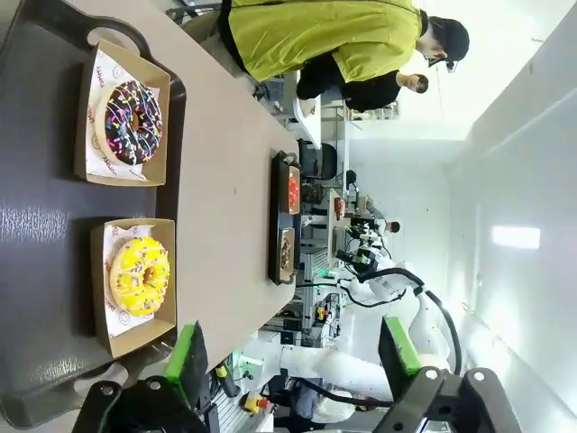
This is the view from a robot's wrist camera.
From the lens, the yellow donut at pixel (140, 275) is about 34 centimeters away.
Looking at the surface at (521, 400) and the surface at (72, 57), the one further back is the surface at (521, 400).
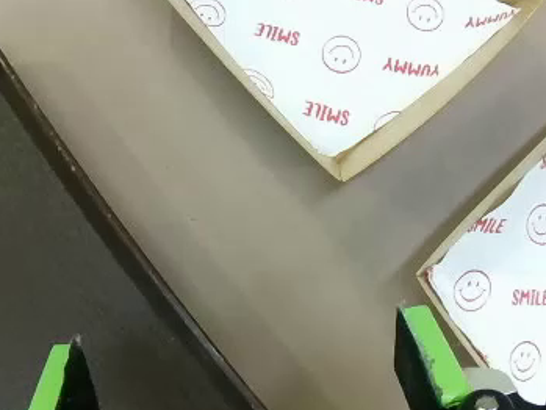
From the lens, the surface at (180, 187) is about 25 centimeters away.
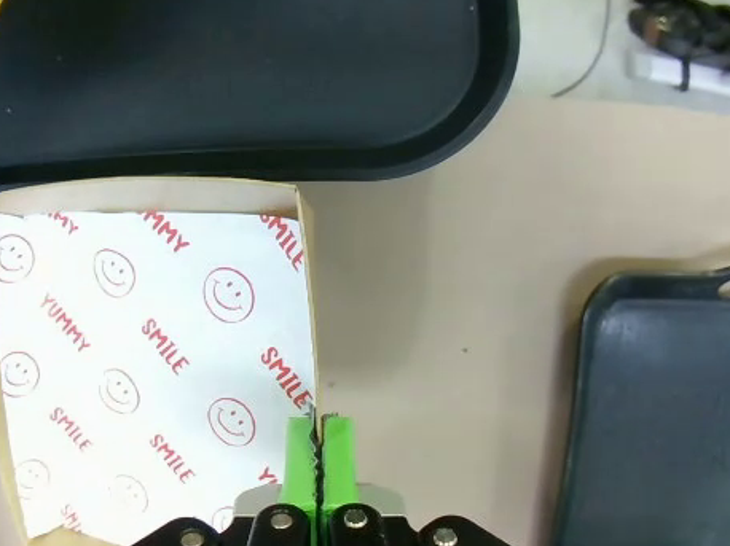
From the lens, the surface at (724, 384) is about 34 centimeters away.
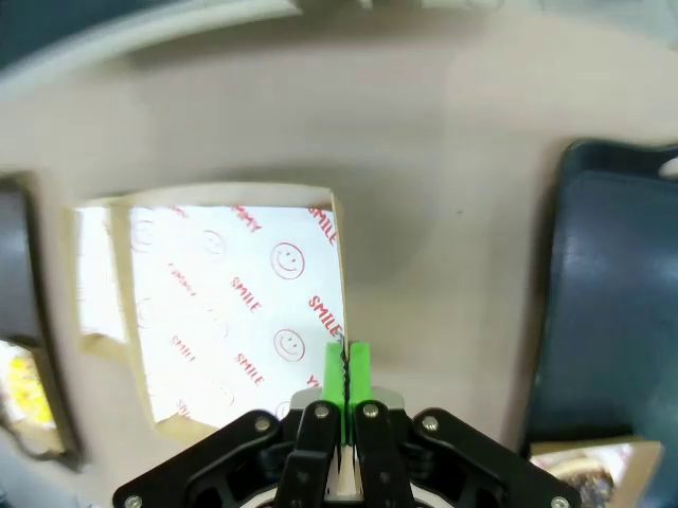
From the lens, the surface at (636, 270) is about 23 centimeters away.
